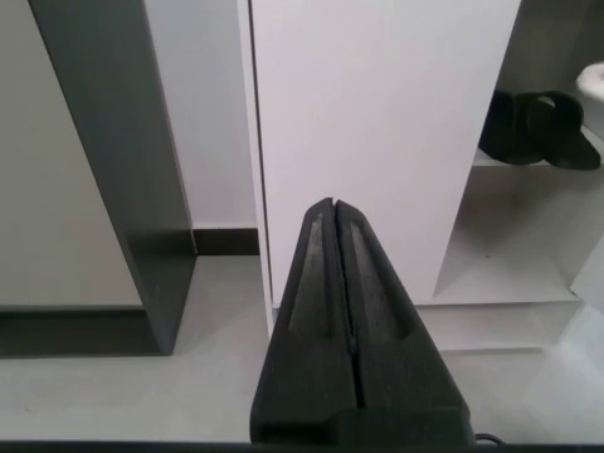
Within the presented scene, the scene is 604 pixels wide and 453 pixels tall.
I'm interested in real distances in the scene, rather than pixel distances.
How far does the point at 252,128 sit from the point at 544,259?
52.4 centimetres

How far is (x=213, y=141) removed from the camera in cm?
73.1

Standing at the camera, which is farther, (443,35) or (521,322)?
(521,322)

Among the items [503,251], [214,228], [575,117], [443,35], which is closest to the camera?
[443,35]

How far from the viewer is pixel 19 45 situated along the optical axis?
14.80 inches

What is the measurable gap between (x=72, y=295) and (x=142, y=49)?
0.357 metres

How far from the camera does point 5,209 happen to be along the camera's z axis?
492 millimetres

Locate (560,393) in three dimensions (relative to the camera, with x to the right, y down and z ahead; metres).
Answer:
(0.400, 0.259, 0.651)

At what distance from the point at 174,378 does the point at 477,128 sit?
0.566 m

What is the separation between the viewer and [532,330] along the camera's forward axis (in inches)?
27.65

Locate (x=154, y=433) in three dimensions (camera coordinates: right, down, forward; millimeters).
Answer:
(-214, 298, 600)

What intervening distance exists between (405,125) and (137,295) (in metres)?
0.421

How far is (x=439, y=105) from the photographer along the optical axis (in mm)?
421

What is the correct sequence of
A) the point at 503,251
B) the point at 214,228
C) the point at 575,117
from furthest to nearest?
1. the point at 214,228
2. the point at 503,251
3. the point at 575,117

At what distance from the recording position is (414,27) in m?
0.373

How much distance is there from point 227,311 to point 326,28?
1.772 feet

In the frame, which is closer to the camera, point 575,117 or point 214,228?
point 575,117

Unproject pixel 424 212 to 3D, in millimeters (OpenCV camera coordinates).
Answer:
(145, -17, 506)

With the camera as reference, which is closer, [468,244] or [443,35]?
[443,35]

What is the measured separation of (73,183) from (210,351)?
367 millimetres

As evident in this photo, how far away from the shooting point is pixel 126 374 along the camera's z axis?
0.672 meters

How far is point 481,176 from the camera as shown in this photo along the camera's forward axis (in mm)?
769

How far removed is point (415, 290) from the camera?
595mm
